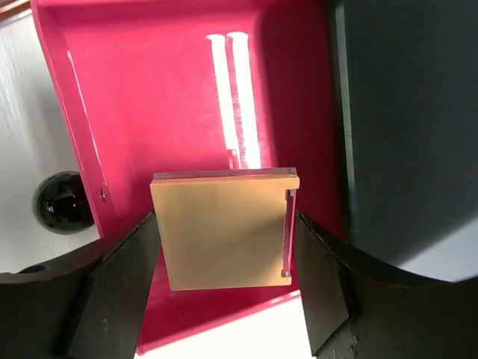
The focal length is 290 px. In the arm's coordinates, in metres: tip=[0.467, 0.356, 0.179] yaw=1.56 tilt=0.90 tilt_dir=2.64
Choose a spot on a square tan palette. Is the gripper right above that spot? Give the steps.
Square tan palette: at (221, 217)
Going straight down, the gripper lands at: (226, 216)
Offset right in the picture ~ -0.010 m
Offset up in the picture ~ 0.004 m
Picture right, in the arm's axes = (cos(yaw), sin(yaw)) = (cos(1.56), sin(1.56)) = (0.011, 1.000)
Picture up, in the arm's axes = (-sin(yaw), cos(yaw)) = (-1.000, 0.011)
Move = offset right * picture right + offset up * picture up = -0.010 * (0.011, 1.000) + 0.004 * (-1.000, 0.011) = (-0.004, -0.010) m
Goal = tip + move = (0.467, 0.356) + (-0.004, -0.010) = (0.463, 0.346) m
Distance to move = sqrt((-0.004)**2 + (-0.010)**2) = 0.011 m
Lined up (within 0.02 m)? 0.011 < 0.02, so yes
